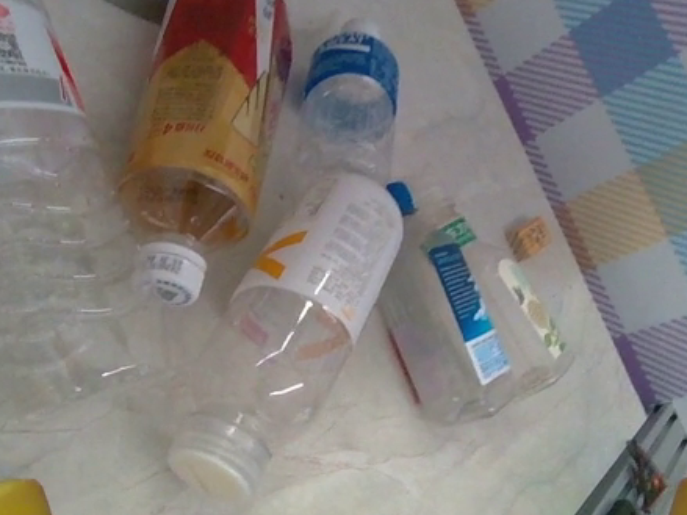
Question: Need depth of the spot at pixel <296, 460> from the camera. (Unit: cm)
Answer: 32.1 cm

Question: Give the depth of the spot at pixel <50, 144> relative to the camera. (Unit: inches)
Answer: 9.1 in

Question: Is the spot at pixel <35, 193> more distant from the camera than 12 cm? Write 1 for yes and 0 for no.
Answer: 1

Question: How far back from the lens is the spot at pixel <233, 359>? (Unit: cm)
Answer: 27.3 cm

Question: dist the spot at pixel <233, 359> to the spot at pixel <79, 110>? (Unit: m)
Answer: 0.121 m

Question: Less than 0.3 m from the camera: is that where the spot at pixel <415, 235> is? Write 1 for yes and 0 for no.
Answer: 0

